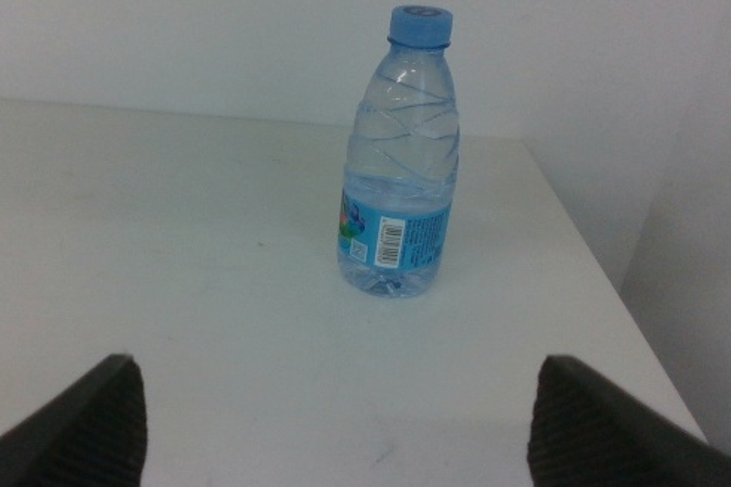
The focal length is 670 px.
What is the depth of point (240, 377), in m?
0.35
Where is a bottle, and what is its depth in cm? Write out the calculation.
Location: (405, 136)
Edges: (348, 142), (457, 160)
Size in pixels = sqrt((457 - 348)**2 + (160 - 142)**2) = 110 px
True size ~ 6.3 cm
Depth = focal length * true size / size in pixels = 670 * 6.3 / 110 = 38.4 cm
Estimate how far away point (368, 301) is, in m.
0.41
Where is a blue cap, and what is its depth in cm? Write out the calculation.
Location: (422, 23)
Edges: (390, 23), (449, 30)
Size in pixels = sqrt((449 - 390)**2 + (30 - 23)**2) = 59 px
True size ~ 3.2 cm
Depth = focal length * true size / size in pixels = 670 * 3.2 / 59 = 36.3 cm
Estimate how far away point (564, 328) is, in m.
0.41
